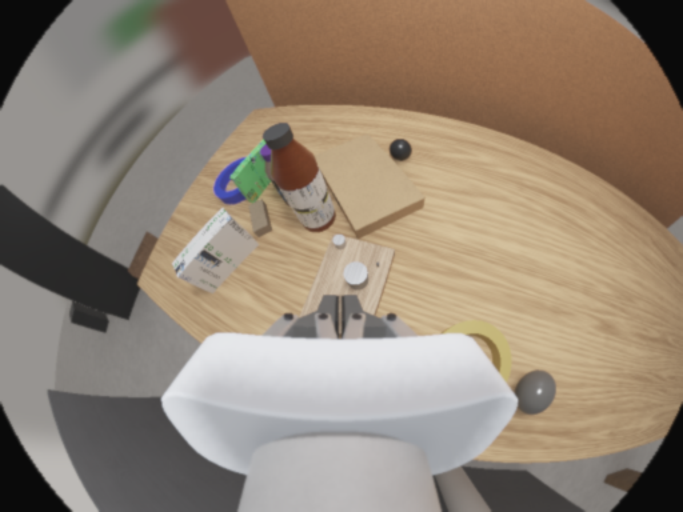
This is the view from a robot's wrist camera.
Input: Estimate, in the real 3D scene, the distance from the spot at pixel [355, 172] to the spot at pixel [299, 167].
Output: 5.3 inches
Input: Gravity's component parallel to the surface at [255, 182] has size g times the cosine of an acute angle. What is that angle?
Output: 0 deg
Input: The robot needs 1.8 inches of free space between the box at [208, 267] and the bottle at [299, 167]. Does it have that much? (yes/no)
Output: yes
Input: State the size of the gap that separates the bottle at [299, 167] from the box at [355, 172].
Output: 0.3 inches
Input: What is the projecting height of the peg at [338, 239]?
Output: 0.6 inches
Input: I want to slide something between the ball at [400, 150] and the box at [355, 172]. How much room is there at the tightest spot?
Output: 0.3 inches
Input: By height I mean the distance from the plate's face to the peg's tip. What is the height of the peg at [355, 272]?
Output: 1.0 inches
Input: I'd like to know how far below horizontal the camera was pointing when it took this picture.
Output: 64 deg
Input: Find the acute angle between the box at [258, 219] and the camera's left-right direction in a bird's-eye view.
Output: 69 deg
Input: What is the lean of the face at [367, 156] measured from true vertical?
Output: 90 deg
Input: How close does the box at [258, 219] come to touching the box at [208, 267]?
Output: 0.3 inches
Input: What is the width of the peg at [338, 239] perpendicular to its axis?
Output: 0.6 inches
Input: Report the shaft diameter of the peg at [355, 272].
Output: 1.0 inches
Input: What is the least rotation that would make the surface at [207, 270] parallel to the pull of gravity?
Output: 0 deg
